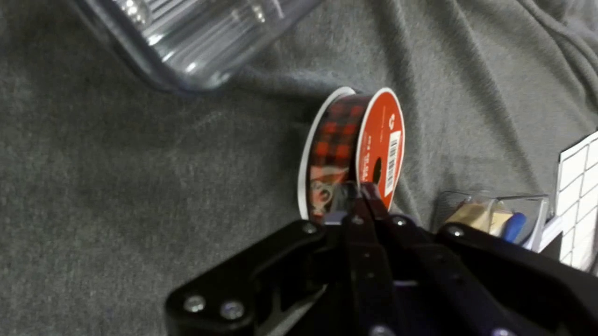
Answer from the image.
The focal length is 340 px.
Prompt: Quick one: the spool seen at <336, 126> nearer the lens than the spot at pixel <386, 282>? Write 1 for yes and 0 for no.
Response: 0

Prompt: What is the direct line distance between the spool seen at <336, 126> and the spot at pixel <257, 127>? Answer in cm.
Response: Between the spool seen at <336, 126> and the spot at pixel <257, 127>, the distance is 4.9 centimetres.

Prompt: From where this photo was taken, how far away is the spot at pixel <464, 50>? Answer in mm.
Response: The spot at pixel <464, 50> lies at roughly 303 millimetres from the camera.

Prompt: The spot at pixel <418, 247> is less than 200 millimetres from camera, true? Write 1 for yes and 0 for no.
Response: 1

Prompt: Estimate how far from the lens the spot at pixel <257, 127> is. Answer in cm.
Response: The distance from the camera to the spot at pixel <257, 127> is 20.8 centimetres.

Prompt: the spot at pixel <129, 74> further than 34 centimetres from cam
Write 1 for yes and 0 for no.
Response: 0

